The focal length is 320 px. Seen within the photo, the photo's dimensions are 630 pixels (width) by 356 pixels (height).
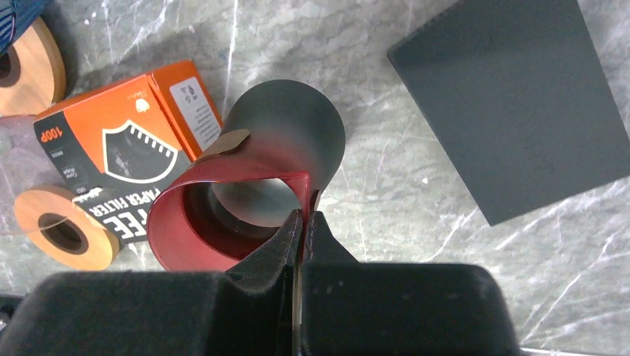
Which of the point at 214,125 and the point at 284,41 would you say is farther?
the point at 214,125

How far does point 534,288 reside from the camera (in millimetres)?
310

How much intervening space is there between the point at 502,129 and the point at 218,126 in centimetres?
21.9

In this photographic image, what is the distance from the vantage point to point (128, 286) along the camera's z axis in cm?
3.2

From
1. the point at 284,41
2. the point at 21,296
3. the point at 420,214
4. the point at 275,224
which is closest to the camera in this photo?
the point at 275,224

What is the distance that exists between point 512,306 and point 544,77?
0.241 meters

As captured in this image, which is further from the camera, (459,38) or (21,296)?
(21,296)

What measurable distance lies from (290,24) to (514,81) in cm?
15.6

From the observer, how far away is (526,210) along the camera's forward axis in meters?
0.243

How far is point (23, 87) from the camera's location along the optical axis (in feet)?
0.903

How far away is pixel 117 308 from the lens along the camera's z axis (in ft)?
0.102

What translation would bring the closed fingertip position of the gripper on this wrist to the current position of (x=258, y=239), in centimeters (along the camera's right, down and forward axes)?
(-2.9, 1.6, 3.1)

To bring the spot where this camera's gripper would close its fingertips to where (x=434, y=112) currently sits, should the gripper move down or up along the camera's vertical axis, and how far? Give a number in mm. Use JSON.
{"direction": "up", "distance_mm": 63}

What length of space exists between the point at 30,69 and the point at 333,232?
0.978 feet

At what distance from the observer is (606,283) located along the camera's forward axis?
29.2 centimetres

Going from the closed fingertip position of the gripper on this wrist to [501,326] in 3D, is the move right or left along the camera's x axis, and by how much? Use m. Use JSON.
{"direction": "right", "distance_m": 0.023}

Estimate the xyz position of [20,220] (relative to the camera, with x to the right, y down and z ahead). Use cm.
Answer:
(-35.0, 5.2, 37.2)

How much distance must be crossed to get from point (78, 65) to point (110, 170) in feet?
0.348

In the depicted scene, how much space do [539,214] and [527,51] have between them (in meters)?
0.147

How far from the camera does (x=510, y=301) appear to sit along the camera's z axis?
324 mm

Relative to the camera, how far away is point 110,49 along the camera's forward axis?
27.0 cm

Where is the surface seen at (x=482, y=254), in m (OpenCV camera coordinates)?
(0.152, 0.074, 0.302)

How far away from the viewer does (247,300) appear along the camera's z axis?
0.044 metres

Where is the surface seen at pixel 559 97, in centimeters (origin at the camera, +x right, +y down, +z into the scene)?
(14.9, -5.0, 20.0)

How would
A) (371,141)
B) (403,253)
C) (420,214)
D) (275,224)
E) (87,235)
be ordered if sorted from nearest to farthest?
1. (275,224)
2. (371,141)
3. (420,214)
4. (403,253)
5. (87,235)

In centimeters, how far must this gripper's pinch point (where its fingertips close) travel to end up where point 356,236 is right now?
18.0

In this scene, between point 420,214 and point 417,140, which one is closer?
point 417,140
